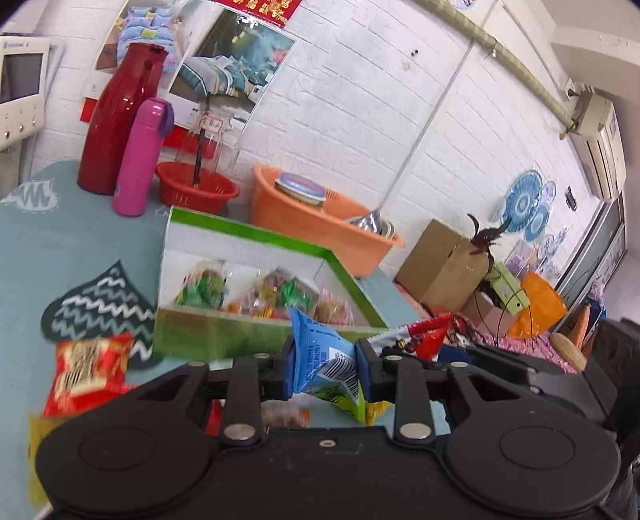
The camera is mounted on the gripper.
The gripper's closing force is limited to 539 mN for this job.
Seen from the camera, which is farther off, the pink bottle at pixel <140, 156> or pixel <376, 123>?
Pixel <376, 123>.
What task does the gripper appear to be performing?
The gripper appears to be picking up or placing a small wrapped packet near an open box.
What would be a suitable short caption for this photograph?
Robot gripper above a cluttered household table
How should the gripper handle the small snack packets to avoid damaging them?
Grip gently, without crushing the contents
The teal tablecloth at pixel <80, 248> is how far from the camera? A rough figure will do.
29 cm.
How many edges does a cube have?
Twelve edges
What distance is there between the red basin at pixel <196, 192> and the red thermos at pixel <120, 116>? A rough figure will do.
21 cm.
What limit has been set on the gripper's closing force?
539 mN
